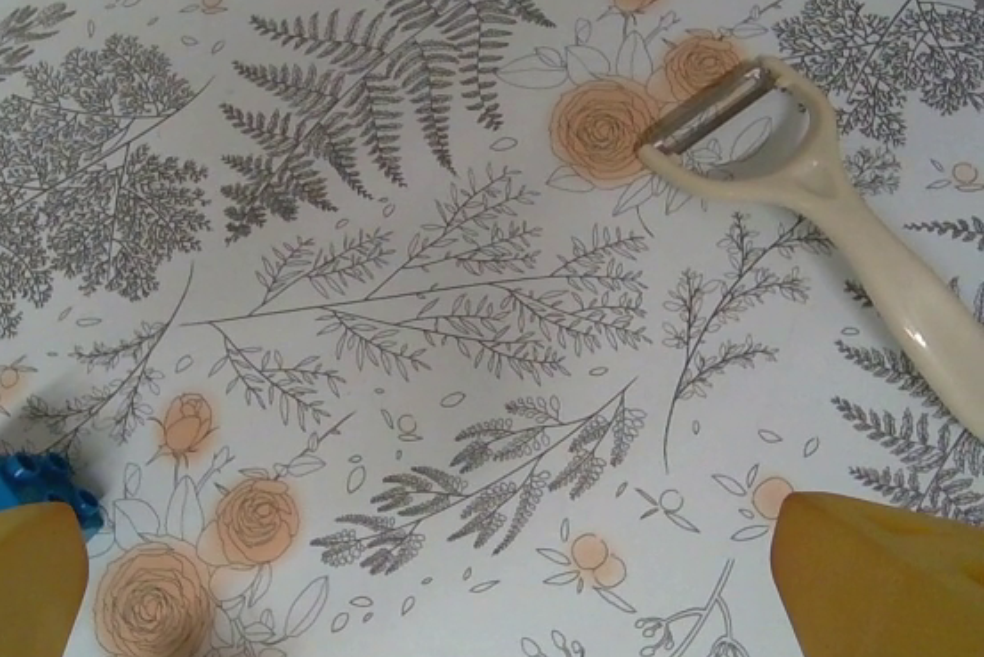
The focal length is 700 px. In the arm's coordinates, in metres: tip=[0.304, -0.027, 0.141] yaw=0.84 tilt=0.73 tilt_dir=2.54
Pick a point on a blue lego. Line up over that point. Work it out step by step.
Blue lego: at (15, 479)
Where the gripper would land: (473, 502)
Error right in the image ≈ -0.133 m
Error up in the image ≈ 0.007 m
Image right, in the arm's axes = (cos(yaw), sin(yaw)) = (cos(0.84), sin(0.84)) = (0.667, 0.745)
Image up, in the arm's axes = (-sin(yaw), cos(yaw)) = (-0.745, 0.667)
Move = error right × image right + error up × image up = -0.133 × (0.667, 0.745) + 0.007 × (-0.745, 0.667) = (-0.094, -0.094) m
Goal = tip + move = (0.304, -0.027) + (-0.094, -0.094) = (0.210, -0.121) m
Length of the move = √((-0.094)² + (-0.094)²) = 0.133 m
Lined up already (within 0.02 m)? 0.133 ≥ 0.02, so no
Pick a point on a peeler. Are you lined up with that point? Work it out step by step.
Peeler: at (927, 319)
Where the gripper would land: (473, 502)
Error right in the image ≈ 0.134 m
Error up in the image ≈ 0.049 m
Image right, in the arm's axes = (cos(yaw), sin(yaw)) = (cos(0.84), sin(0.84)) = (0.667, 0.745)
Image up, in the arm's axes = (-sin(yaw), cos(yaw)) = (-0.745, 0.667)
Move = error right × image right + error up × image up = 0.134 × (0.667, 0.745) + 0.049 × (-0.745, 0.667) = (0.053, 0.133) m
Goal = tip + move = (0.304, -0.027) + (0.053, 0.133) = (0.357, 0.106) m
Length of the move = √(0.053² + 0.133²) = 0.143 m
Lined up (within 0.02 m)? 0.143 ≥ 0.02, so no
